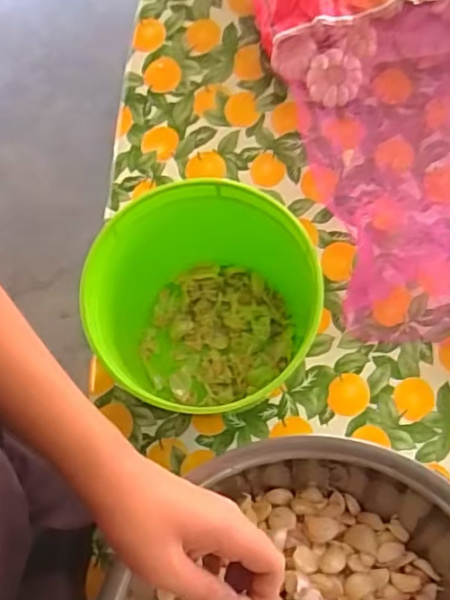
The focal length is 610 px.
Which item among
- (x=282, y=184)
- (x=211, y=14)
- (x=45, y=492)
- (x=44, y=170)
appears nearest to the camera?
(x=45, y=492)

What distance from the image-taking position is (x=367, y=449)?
20.77 inches

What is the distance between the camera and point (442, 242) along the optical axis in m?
0.71

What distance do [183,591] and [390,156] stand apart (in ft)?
1.85

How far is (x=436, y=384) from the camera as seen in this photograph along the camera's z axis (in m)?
0.66

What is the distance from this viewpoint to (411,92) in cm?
77.5

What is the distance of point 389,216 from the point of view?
0.72m

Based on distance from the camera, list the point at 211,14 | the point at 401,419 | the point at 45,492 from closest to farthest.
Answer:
1. the point at 45,492
2. the point at 401,419
3. the point at 211,14

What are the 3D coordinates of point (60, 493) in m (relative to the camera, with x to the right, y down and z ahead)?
(-0.130, 0.155, 0.472)

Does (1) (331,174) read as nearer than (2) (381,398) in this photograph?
No

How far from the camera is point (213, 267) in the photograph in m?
0.70

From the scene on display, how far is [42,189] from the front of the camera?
1.59 metres

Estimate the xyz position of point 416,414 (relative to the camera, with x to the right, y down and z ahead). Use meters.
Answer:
(0.209, 0.127, 0.649)

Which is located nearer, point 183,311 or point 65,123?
point 183,311

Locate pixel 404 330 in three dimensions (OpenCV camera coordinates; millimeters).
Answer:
(203, 38, 684)

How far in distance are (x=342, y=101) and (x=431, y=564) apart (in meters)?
0.54

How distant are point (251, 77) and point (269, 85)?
0.03 m

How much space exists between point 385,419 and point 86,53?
136.2 centimetres

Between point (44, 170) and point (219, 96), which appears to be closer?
point (219, 96)

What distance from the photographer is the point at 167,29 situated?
841 mm

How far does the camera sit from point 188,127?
78.1 centimetres

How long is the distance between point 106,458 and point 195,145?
48.3 centimetres

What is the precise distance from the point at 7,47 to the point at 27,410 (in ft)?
5.02
